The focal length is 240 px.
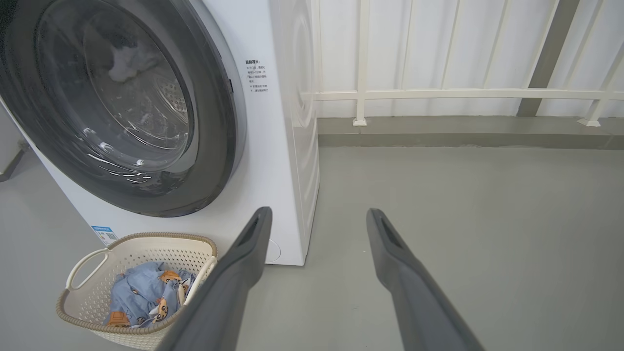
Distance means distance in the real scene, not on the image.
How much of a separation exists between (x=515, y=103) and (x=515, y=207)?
0.74 meters

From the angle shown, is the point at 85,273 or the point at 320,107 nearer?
the point at 85,273

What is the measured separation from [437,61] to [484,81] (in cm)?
22.3

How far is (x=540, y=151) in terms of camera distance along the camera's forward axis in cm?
102.6

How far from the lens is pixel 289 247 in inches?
22.00

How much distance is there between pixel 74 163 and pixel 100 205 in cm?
14.9

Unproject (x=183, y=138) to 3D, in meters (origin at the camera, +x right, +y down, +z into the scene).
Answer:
(-0.252, -0.069, 0.482)

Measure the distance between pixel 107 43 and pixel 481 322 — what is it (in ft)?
2.88

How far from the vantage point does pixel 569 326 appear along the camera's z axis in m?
0.44

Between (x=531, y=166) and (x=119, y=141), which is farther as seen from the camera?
(x=531, y=166)

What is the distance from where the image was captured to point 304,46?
55.2 centimetres

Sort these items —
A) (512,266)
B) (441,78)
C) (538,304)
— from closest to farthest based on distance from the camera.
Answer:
1. (538,304)
2. (512,266)
3. (441,78)

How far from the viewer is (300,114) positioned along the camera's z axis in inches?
20.07

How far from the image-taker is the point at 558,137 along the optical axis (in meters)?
1.03

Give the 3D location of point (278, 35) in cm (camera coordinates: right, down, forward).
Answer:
(-4.4, -19.4, 33.8)

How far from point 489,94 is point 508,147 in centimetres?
26.1

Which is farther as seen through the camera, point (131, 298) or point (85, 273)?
point (85, 273)

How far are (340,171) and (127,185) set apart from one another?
0.73 m

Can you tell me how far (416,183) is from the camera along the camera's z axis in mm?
906

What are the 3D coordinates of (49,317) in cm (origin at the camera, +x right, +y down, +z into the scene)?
(-62.3, 34.8, 53.8)

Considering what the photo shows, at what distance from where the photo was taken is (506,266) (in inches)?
22.51

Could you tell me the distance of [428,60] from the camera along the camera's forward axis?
1.07 metres

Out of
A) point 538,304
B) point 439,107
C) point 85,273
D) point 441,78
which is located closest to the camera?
point 538,304
